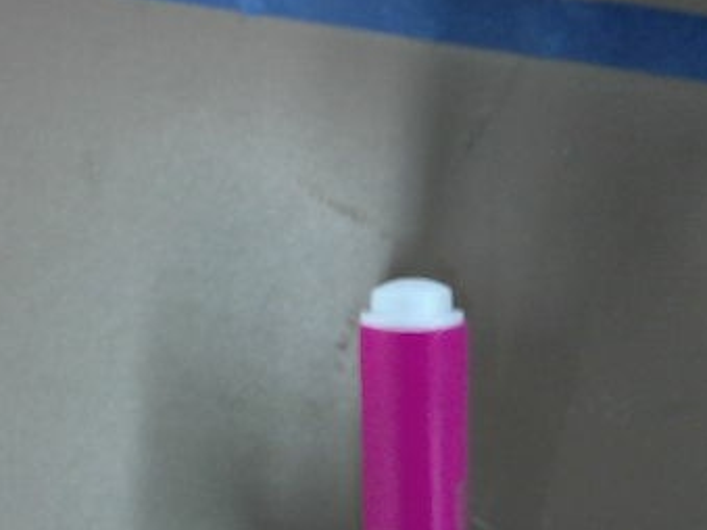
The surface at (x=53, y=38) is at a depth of 16.5 centimetres.
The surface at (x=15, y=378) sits 17.1 centimetres from the camera.
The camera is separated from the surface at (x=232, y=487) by 17.1 centimetres.
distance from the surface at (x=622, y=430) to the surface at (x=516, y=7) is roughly 7.4 centimetres
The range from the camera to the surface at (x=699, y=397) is 16.6 centimetres.
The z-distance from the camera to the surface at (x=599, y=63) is 16.1 centimetres.
